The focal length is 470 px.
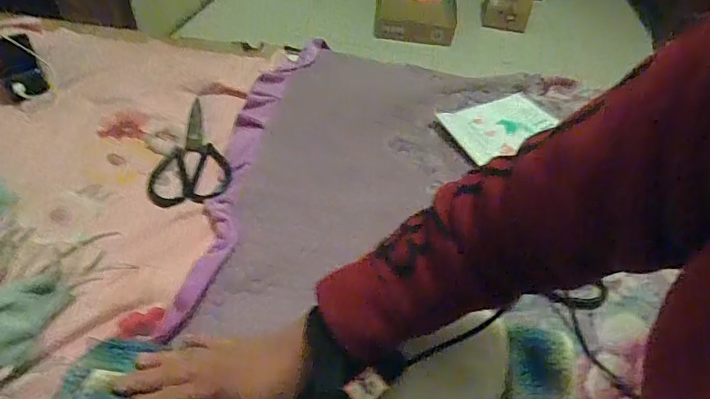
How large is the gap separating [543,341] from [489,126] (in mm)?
402

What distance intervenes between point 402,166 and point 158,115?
1.197ft

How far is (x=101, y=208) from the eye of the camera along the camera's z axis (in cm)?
56.9

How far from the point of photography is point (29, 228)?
0.534 metres

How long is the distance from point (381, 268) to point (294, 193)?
0.878 feet

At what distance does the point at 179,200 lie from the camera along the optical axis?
58.1 cm

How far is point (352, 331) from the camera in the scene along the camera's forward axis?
1.201 feet

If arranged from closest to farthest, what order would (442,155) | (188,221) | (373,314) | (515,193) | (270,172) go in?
(515,193)
(373,314)
(188,221)
(270,172)
(442,155)

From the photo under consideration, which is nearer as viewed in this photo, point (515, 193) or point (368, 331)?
point (515, 193)

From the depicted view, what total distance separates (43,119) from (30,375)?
1.248 feet

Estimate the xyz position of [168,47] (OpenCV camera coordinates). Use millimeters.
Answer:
(-342, -278, 852)

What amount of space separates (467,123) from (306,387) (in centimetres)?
50.1

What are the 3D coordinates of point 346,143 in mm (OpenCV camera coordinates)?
(-13, -81, 674)

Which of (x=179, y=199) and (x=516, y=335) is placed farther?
(x=179, y=199)

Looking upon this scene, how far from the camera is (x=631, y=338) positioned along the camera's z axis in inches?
20.34

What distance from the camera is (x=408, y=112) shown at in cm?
74.0

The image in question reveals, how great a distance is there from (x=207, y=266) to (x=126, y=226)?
0.128m

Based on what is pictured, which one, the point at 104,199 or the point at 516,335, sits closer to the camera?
the point at 516,335

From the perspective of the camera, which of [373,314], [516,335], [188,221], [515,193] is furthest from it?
[188,221]

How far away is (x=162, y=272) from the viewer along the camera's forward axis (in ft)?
1.678

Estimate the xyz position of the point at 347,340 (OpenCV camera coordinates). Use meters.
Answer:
(-0.006, 0.111, 0.368)

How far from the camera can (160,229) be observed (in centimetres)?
55.0

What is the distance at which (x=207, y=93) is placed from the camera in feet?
2.401
